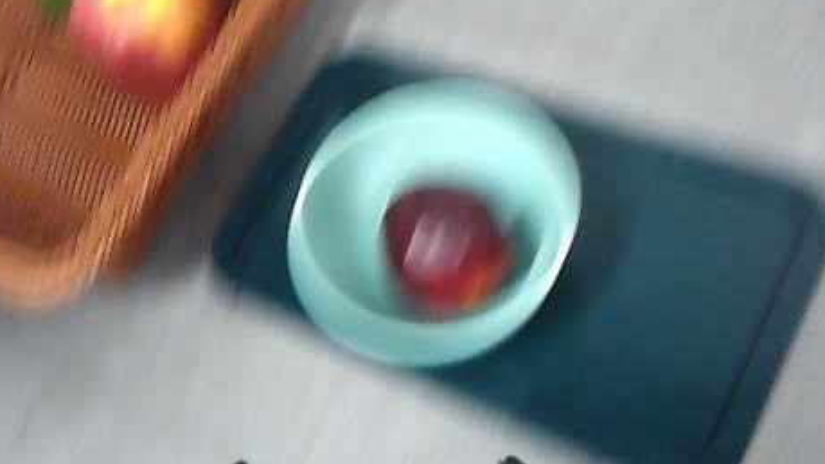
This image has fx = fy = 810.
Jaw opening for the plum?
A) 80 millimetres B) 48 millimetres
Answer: B
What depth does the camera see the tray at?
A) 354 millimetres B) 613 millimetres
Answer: A
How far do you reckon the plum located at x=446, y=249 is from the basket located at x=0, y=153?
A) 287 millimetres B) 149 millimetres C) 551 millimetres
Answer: A
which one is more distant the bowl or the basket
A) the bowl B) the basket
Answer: B
